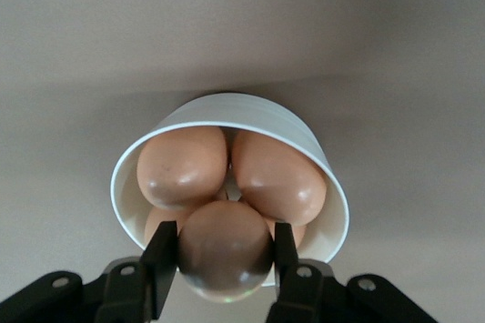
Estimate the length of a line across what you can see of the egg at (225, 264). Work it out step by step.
Real span ≈ 3.8 cm
Edges: (225, 201), (225, 299)
Apparent span = 299 - 201 = 98 px
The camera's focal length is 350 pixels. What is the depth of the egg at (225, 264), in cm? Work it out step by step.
Depth = focal length · real span / apparent span = 350 · 3.8 / 98 = 13.6 cm
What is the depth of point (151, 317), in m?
0.12
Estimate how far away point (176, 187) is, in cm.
15.8
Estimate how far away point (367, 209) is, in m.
0.23
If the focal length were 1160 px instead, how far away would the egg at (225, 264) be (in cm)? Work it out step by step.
Depth = focal length · real span / apparent span = 1160 · 3.8 / 98 = 45.0 cm
